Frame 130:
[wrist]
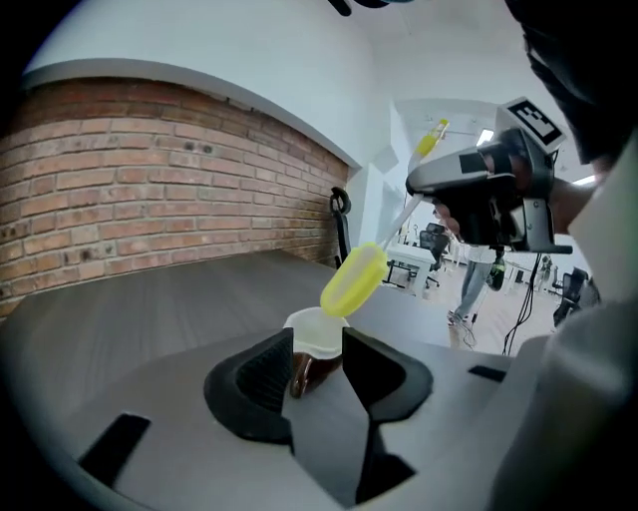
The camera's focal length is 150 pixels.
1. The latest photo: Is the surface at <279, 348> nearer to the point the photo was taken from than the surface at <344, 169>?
Yes.
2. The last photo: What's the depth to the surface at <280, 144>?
25.9 inches.
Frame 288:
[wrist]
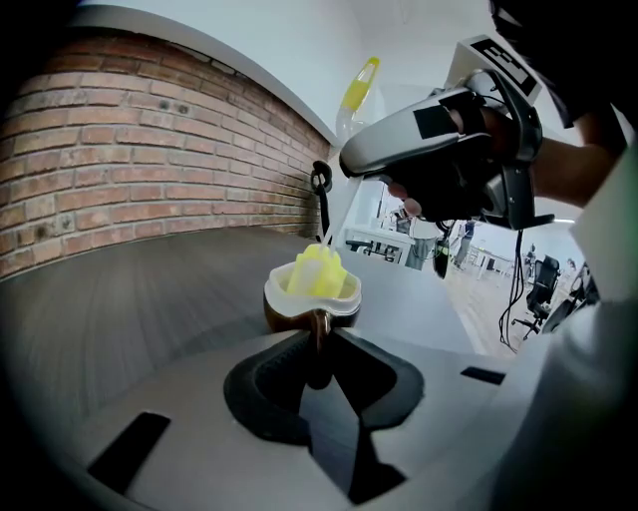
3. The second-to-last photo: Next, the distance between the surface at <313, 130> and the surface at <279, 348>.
35.4 inches.
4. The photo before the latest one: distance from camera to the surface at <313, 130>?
25.5 inches.
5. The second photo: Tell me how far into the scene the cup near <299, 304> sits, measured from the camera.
4.3 inches.
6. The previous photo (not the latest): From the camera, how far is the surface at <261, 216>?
27.4 inches.
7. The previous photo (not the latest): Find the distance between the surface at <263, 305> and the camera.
12.8 inches.
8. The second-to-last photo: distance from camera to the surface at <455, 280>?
107.5 inches.
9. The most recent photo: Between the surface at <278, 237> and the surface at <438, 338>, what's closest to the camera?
The surface at <438, 338>.
